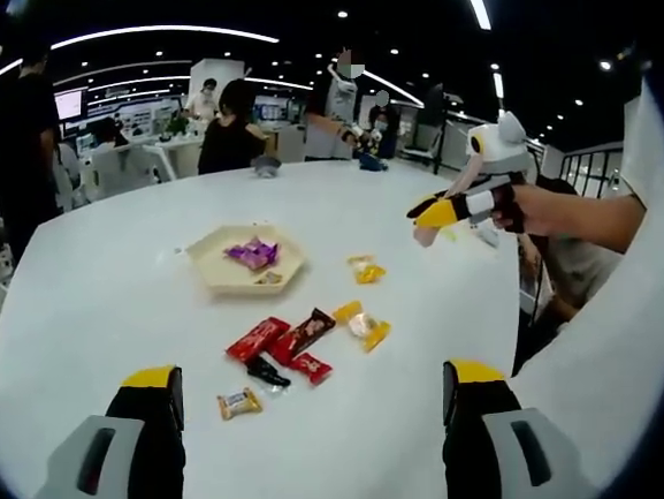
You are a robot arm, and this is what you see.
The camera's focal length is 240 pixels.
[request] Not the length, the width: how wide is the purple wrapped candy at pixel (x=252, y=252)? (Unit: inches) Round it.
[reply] 3 inches
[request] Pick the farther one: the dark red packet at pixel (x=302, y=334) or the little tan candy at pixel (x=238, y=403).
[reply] the dark red packet
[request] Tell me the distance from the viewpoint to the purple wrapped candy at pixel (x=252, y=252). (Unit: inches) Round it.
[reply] 17 inches
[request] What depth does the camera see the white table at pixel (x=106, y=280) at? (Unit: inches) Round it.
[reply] 13 inches
